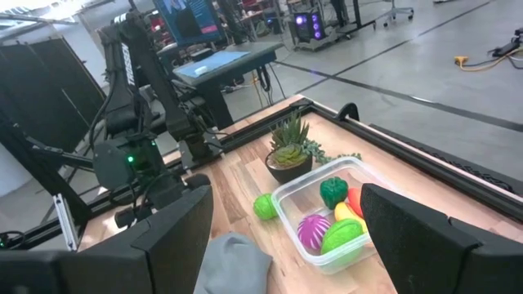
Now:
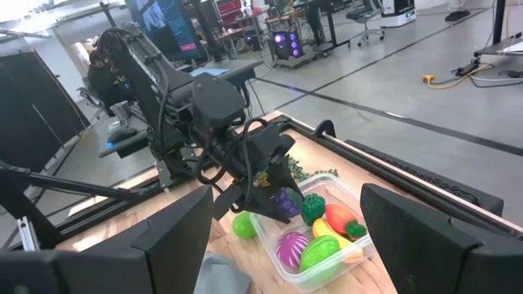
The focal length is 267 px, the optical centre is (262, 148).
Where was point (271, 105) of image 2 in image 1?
[292, 89]
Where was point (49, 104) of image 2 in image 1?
[77, 90]
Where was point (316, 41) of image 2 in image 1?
[339, 22]
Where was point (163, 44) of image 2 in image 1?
[183, 27]
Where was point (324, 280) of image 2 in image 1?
[345, 263]
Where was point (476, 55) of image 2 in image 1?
[517, 33]
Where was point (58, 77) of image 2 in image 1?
[84, 62]
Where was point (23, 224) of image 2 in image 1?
[58, 201]
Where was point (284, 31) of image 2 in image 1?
[306, 12]
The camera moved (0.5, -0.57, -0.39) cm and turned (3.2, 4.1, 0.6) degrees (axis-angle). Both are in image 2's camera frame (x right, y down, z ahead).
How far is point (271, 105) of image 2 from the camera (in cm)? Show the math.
In image 1: (292, 89)
Lens distortion: small
Corrected for the turn = (292, 89) rotated by (-3.2, -4.1, -0.6) degrees = (272, 105)
Parallax in x = 272 − 271 = 1 px, too small to triangulate
Depth ≈ 354.7 cm
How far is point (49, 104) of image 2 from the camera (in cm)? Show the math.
In image 1: (77, 90)
Lens distortion: small
Corrected for the turn = (77, 90) rotated by (-3.2, -4.1, -0.6) degrees = (49, 105)
Parallax in y = 105 − 104 = 1 px, too small to triangulate
Depth ≈ 395.2 cm
